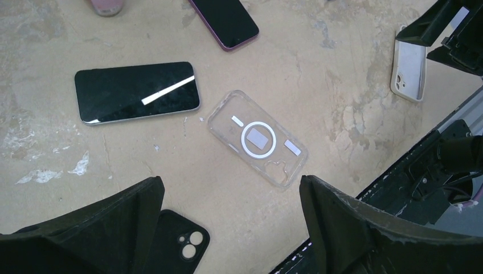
how long is the phone near 138,91
Answer in inches. Leave out the unit.
5.7
I need the width of the phone near 138,91. Answer in inches. Leave out the unit.
2.7
How far is the phone near 138,91 from me, looking through this camera, in inches? Leave out the unit.
12.4
